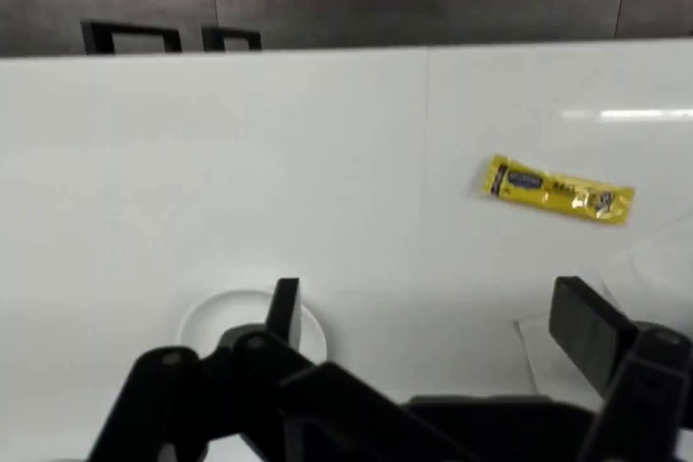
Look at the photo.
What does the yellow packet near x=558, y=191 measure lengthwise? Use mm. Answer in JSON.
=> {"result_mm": 109}
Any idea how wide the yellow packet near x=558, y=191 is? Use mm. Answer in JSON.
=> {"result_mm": 27}
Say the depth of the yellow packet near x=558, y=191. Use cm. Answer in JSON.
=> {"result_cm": 33.9}
